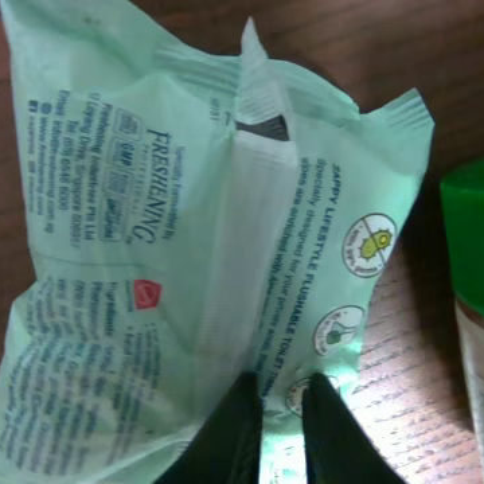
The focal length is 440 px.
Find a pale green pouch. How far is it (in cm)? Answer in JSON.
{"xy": [222, 192], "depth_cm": 8.7}
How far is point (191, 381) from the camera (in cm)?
9.2
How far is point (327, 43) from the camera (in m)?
0.097
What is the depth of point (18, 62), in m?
0.083
